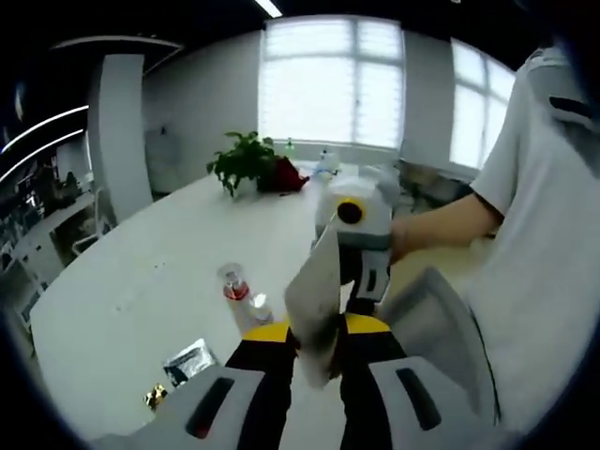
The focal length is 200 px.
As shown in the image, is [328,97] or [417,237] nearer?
[417,237]

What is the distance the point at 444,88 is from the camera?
152.8 cm

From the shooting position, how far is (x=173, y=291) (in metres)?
0.434

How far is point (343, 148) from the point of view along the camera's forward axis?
7.301ft

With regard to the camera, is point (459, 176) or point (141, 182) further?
point (141, 182)

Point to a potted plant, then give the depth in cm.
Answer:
[246, 167], 90.4 cm

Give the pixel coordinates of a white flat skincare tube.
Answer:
(316,305)

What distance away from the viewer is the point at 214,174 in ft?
4.828

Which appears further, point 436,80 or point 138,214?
point 436,80

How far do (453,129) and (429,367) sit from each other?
278.5 cm

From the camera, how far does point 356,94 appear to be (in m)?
1.915

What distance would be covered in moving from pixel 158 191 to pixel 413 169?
13.402 feet

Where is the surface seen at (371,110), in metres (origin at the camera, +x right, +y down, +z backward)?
(0.794, -1.354, -1.970)

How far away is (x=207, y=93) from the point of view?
214.6 cm

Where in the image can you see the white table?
[131,291]

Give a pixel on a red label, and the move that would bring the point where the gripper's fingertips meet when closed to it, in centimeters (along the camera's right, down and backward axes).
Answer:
(235, 292), offset (-11.0, 6.1, -17.6)

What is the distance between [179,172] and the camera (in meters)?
2.817

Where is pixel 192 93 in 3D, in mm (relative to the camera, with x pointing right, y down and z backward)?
(-1686, -1986, -2157)

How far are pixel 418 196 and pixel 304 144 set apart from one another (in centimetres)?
150.4

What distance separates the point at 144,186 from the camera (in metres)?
2.238

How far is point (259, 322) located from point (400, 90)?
2.589m
